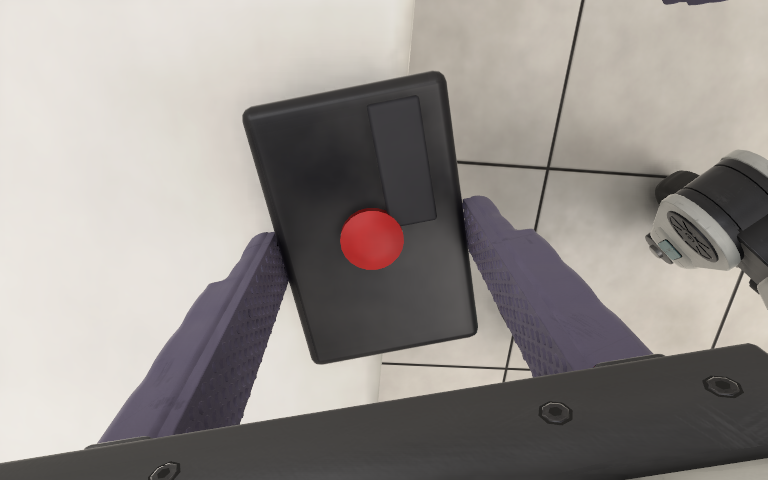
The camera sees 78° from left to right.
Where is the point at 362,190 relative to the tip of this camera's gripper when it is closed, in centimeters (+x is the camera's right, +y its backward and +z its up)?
(-0.4, 1.7, 2.0)

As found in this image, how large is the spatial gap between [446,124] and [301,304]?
0.098 m

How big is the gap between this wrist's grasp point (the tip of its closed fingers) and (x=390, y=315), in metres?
0.035

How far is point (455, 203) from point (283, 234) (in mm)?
72

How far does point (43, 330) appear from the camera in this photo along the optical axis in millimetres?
266

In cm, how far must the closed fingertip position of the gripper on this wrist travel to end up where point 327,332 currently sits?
4.7

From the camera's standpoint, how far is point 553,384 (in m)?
0.075

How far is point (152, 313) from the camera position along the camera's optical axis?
10.43 inches

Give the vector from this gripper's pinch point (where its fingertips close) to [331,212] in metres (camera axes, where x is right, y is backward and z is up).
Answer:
(-0.017, 0.015, 0.011)

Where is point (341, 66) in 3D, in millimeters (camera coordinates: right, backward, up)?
(-20, -221, 81)

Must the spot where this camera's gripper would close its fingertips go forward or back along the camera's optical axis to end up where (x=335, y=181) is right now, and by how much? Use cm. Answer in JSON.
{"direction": "back", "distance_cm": 1.9}

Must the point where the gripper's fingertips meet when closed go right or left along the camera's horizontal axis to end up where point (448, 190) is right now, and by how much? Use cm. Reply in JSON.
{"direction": "right", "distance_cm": 3.1}

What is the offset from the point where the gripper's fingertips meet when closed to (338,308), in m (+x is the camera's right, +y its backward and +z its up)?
(-0.016, -0.002, -0.030)

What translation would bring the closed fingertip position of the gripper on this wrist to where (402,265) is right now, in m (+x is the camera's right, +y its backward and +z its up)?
(0.012, 0.004, -0.011)

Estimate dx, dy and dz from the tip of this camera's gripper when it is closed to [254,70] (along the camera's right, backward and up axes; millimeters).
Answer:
(-55, -12, 78)

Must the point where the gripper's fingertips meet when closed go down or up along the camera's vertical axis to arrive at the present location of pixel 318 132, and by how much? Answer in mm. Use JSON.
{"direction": "up", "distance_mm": 41}

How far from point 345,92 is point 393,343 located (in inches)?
4.40

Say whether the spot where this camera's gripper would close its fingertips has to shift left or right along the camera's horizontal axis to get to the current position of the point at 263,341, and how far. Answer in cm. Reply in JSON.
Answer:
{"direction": "left", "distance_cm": 3.6}

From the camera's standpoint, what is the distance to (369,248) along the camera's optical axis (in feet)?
0.634

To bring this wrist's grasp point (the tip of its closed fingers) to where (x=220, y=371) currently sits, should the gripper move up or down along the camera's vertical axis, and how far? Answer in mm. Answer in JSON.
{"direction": "down", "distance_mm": 34}
